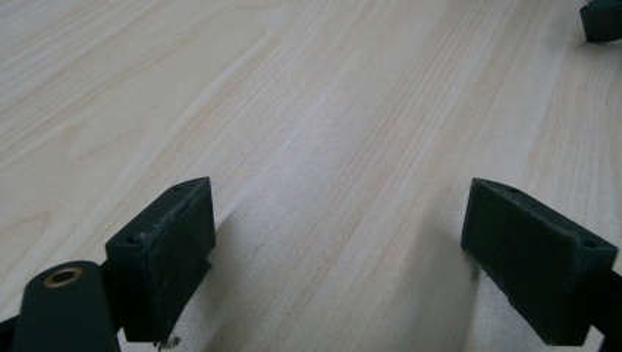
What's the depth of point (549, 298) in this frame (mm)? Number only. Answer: 64
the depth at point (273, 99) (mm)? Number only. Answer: 132
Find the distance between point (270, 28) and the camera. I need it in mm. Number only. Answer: 153
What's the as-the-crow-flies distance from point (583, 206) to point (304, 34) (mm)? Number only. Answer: 132
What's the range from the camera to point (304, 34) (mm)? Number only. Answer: 151
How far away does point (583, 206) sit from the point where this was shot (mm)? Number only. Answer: 110
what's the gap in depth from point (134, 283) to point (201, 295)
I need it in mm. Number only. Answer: 35
